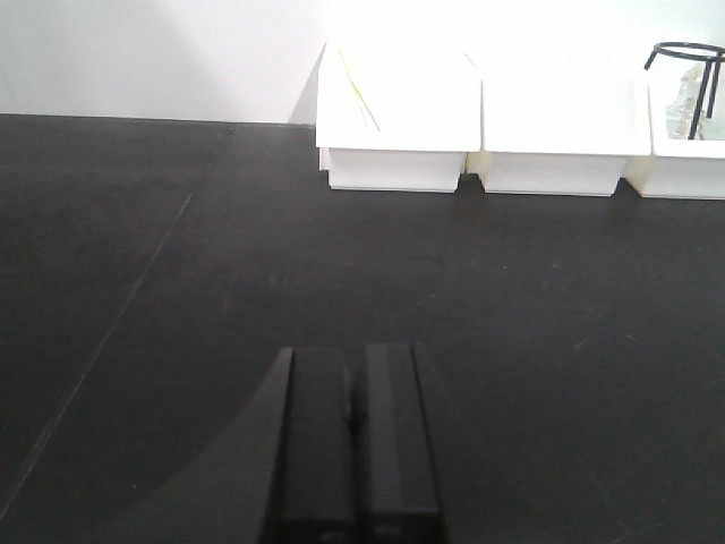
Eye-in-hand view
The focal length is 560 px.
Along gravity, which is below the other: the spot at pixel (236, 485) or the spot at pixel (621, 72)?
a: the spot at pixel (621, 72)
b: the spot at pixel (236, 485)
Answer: a
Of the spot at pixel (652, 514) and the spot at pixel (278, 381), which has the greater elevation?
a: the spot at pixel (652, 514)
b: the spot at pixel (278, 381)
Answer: b
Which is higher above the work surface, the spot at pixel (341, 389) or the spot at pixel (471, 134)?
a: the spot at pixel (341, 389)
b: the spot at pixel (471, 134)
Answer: a
